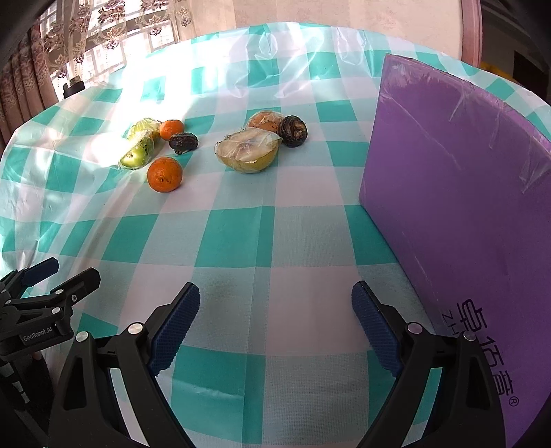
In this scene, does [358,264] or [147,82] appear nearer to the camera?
[358,264]

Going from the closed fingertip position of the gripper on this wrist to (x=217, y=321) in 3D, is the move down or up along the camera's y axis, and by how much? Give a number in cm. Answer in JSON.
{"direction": "down", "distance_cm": 2.0}

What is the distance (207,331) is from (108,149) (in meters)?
0.325

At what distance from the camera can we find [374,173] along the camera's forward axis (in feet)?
0.438

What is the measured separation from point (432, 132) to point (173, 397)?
0.634 ft

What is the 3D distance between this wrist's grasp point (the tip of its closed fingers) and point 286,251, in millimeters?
27

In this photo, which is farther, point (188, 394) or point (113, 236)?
point (113, 236)

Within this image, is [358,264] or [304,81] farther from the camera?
[304,81]

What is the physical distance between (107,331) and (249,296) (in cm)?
12.0

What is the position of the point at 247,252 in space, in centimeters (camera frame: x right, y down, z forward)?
(-2.0, 1.6, 14.8)

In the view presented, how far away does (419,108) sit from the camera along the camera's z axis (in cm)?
7.0

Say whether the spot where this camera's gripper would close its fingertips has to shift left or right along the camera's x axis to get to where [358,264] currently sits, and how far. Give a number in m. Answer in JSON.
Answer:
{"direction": "right", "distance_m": 0.054}

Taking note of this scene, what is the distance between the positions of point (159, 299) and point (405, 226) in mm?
170

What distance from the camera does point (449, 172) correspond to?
0.211 ft

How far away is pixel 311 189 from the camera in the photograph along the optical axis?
18.4 centimetres

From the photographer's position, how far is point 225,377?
0.095m

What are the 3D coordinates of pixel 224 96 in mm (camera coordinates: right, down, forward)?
(-95, -238, 321)

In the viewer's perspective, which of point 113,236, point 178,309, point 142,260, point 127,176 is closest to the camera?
point 178,309

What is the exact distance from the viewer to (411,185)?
0.096m

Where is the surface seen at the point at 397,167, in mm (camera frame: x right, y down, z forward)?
(70, -35, 105)

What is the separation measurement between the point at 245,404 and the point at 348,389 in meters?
0.056

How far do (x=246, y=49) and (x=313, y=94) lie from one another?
149mm

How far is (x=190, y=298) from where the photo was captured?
10.0cm

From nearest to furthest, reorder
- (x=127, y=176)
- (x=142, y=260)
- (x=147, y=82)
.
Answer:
(x=142, y=260) → (x=127, y=176) → (x=147, y=82)

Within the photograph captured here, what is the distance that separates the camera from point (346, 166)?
20.2 cm

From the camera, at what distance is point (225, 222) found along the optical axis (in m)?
0.168

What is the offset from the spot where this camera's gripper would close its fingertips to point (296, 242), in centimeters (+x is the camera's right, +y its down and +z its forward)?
(1.3, -2.7, 2.0)
